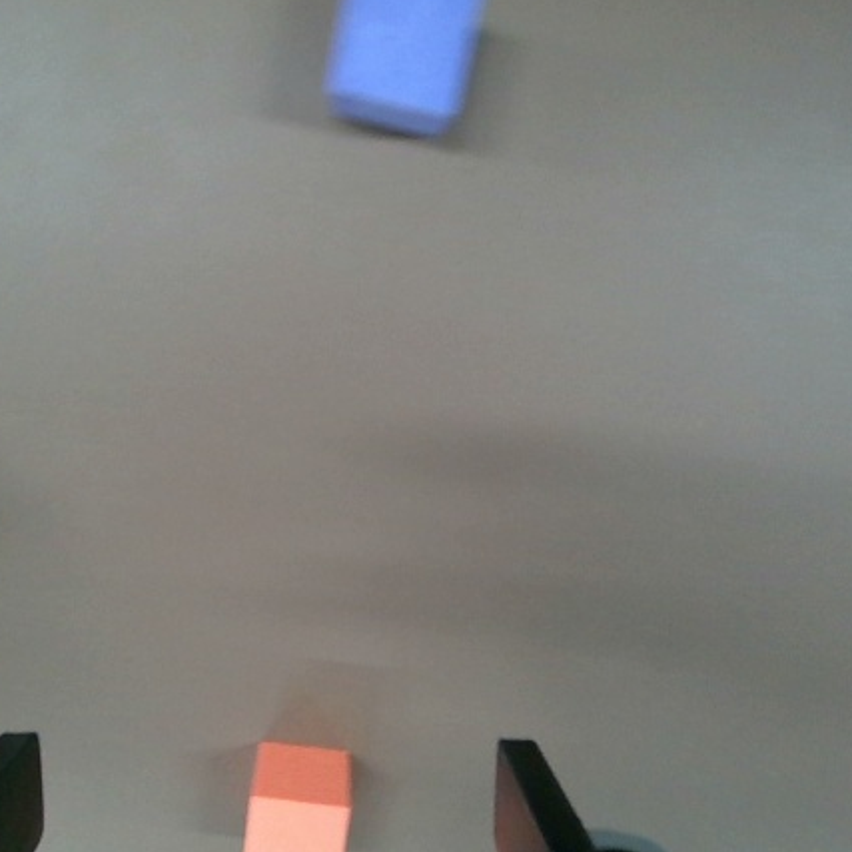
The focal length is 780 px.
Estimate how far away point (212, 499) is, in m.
0.475
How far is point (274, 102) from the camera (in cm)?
41.6
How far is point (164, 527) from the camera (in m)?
0.481
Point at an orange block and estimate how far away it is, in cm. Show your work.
Pixel: (302, 793)
Edges: (248, 810), (347, 822)
Span in the image = √((347 − 248)² + (822 − 810)²) = 100 px
True span ≈ 6.1 cm
Distance = focal length × true span ÷ span in the image = 780 × 6.1 ÷ 100 = 47.6 cm
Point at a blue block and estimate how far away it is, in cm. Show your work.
Pixel: (404, 48)
Edges: (334, 42), (470, 66)
Span in the image = √((470 − 334)² + (66 − 42)²) = 138 px
True span ≈ 6.5 cm
Distance = focal length × true span ÷ span in the image = 780 × 6.5 ÷ 138 = 36.7 cm
